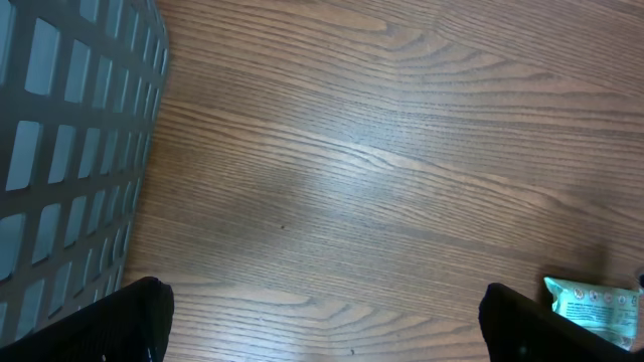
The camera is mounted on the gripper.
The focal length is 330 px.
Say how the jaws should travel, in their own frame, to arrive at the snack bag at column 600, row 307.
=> right by 30.4 cm, down by 20.8 cm, forward by 18.9 cm
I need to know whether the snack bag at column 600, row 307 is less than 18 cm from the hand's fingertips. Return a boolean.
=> false
